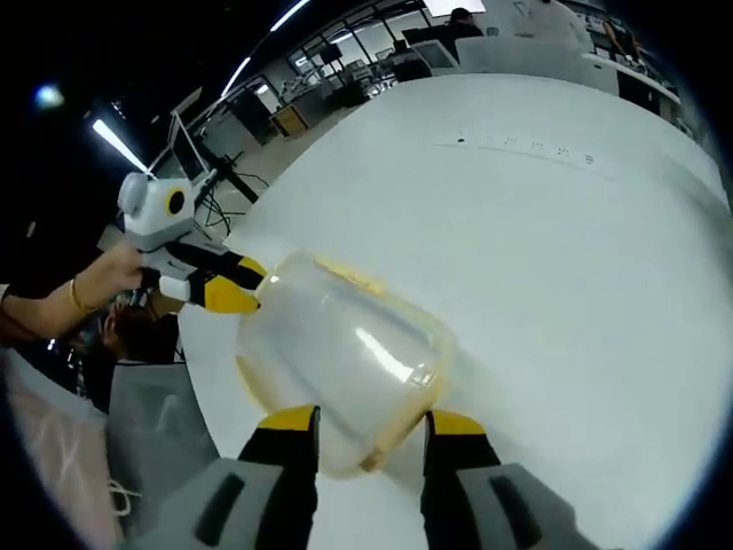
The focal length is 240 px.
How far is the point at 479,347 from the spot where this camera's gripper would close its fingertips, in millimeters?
88

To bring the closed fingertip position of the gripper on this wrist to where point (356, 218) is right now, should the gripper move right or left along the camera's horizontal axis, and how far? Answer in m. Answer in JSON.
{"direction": "left", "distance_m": 0.027}

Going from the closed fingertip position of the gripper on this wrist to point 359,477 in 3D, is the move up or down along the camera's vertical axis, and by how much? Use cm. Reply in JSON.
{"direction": "down", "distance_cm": 9.8}

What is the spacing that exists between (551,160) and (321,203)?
0.367 metres

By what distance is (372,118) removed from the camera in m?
0.528

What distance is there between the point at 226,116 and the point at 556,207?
5.712m

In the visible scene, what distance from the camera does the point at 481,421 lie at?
0.143 metres

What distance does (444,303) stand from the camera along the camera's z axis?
203 millimetres

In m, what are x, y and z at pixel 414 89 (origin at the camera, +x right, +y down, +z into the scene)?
(0.150, -0.667, 0.574)

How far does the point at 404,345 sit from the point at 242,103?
18.549ft

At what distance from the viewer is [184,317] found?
0.461 m

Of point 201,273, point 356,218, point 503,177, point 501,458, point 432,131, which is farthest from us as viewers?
point 432,131

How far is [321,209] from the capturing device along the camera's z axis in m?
0.372

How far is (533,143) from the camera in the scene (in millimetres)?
245

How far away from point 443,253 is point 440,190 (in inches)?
3.98

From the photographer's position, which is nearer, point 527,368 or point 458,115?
point 527,368

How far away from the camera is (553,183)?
0.202 meters

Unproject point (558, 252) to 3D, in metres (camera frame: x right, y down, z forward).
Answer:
(0.176, -0.037, 0.170)

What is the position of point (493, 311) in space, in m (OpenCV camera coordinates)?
(0.102, 0.015, 0.179)

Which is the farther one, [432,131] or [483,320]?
[432,131]

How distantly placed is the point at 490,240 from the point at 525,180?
11.0 centimetres

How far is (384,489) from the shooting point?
0.143 m

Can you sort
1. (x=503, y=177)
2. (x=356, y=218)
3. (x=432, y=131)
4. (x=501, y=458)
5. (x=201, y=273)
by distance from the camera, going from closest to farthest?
1. (x=501, y=458)
2. (x=201, y=273)
3. (x=503, y=177)
4. (x=356, y=218)
5. (x=432, y=131)

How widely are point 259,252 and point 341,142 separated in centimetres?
34.3

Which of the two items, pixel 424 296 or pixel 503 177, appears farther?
pixel 503 177

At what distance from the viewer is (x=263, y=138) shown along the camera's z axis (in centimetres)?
406.0

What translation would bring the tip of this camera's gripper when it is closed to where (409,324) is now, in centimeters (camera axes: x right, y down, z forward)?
(2.0, -3.1, 5.3)
